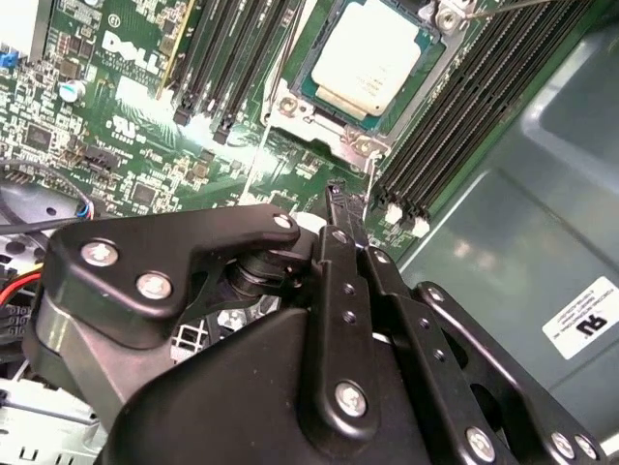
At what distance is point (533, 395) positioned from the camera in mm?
93

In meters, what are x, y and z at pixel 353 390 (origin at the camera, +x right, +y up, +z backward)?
(0.008, -0.027, -0.065)

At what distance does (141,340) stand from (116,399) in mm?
10

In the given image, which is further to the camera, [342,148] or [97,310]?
[342,148]

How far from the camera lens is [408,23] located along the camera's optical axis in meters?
0.175

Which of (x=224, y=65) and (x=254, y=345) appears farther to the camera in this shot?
(x=224, y=65)

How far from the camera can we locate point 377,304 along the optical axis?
0.108 metres

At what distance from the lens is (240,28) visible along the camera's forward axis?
17.6 centimetres

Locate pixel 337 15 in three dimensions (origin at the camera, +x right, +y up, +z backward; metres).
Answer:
(0.013, 0.097, -0.173)

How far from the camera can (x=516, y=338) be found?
0.160m

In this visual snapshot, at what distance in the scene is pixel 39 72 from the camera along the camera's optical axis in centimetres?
18.2

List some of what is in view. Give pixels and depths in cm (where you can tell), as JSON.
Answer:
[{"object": "thin wire lever", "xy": [259, 145]}, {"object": "cpu cover", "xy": [324, 120], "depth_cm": 19.8}]

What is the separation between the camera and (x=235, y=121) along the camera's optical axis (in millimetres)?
199

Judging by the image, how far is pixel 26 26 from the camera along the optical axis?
0.164 metres

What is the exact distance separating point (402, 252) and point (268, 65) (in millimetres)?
143

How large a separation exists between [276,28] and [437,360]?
16.0 cm

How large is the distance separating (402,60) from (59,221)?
0.200 metres

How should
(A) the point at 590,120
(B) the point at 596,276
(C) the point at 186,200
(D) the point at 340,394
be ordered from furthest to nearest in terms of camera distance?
(C) the point at 186,200 → (A) the point at 590,120 → (B) the point at 596,276 → (D) the point at 340,394
